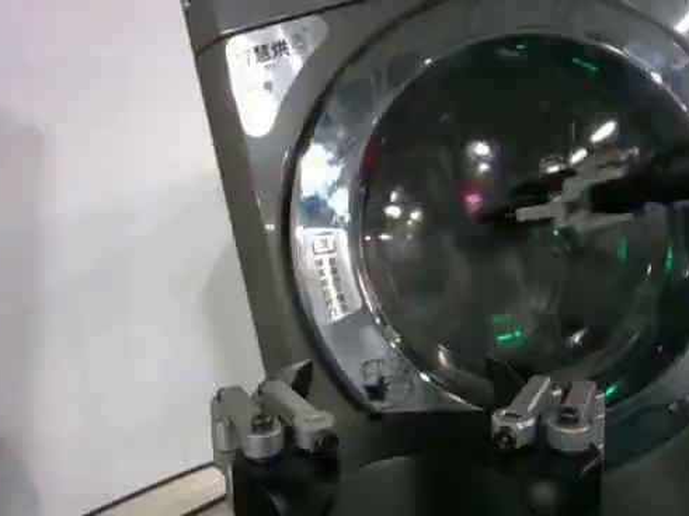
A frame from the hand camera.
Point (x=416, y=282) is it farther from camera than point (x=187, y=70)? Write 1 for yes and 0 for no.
0

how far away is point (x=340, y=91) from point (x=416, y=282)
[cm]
22.4 centimeters

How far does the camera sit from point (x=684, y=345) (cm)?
44.9 centimeters

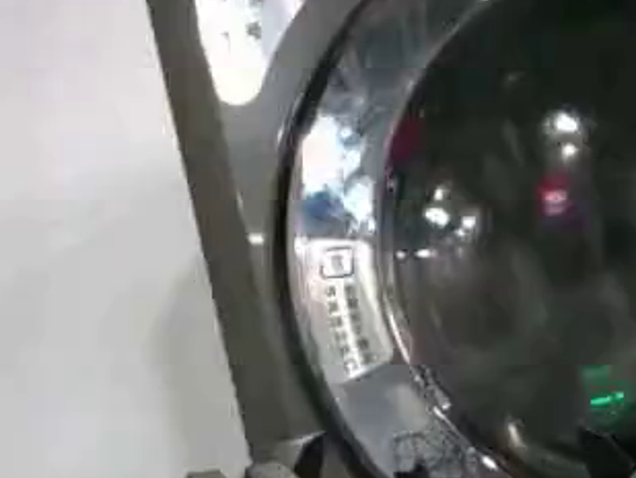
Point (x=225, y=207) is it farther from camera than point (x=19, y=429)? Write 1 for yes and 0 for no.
0

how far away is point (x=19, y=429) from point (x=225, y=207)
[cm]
107.4 centimeters

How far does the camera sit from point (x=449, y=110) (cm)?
50.3 centimeters

